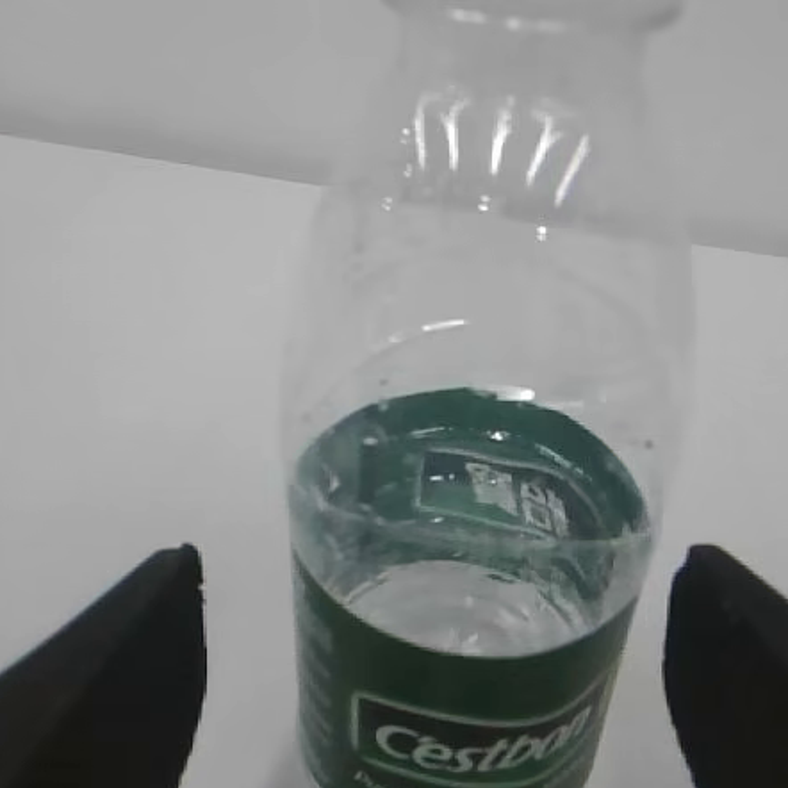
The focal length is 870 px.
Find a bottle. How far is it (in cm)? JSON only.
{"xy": [492, 328], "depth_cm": 34.4}
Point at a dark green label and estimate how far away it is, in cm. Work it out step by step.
Pixel: (453, 753)
Opposite edges: (297, 628), (630, 615)
Size in the image = √((630 − 297)² + (628 − 615)²) = 333 px
Physical size ≈ 5.2 cm
Distance from the camera = focal length × physical size / size in the image = 870 × 5.2 / 333 = 13.6 cm
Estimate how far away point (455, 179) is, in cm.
43.8
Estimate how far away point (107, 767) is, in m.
0.090
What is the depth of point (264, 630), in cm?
22.3
